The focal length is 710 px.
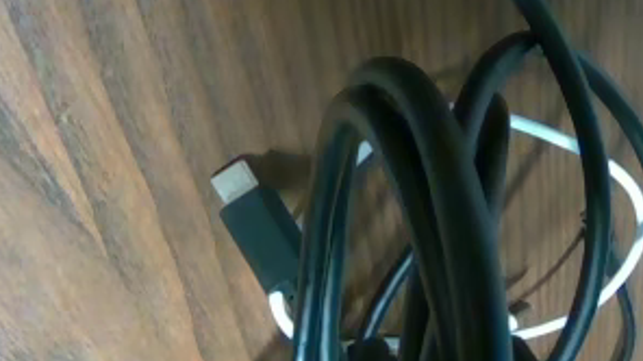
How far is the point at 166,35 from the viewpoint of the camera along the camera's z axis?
12.9 cm

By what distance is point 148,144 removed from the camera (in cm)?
14.1

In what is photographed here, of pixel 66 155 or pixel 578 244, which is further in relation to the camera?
pixel 578 244

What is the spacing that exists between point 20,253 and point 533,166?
12.1 cm

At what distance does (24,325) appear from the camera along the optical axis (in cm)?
15.5

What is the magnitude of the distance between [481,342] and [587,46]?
12.2cm

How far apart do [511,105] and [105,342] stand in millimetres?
107

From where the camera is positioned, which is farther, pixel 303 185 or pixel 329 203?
pixel 303 185

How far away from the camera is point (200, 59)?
134 millimetres

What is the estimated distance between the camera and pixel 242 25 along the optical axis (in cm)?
13.3

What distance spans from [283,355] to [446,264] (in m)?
0.13

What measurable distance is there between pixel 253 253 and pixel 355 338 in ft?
0.15

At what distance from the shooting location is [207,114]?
14.1 centimetres

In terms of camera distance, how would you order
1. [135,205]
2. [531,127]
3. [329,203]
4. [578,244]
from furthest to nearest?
[578,244]
[531,127]
[135,205]
[329,203]

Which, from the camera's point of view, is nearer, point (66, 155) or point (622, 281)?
point (66, 155)

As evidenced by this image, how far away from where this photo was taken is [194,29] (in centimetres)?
13.0

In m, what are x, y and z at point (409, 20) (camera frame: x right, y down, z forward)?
(0.019, -0.033, 0.145)

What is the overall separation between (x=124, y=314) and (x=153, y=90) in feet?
0.18

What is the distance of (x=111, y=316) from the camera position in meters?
0.16

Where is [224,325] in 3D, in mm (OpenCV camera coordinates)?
(-22, 34, 176)

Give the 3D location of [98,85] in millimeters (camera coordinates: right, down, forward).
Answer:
(-38, -17, 130)

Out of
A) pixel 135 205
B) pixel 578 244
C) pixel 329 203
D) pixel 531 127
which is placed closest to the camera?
pixel 329 203

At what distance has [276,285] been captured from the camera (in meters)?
0.17
